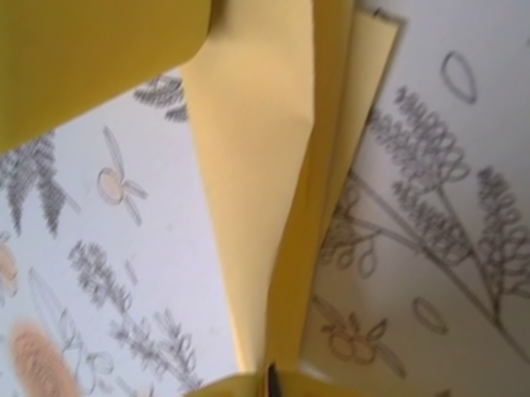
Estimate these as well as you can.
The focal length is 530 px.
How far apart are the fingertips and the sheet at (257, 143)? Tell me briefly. 4.5 cm from the fingertips.
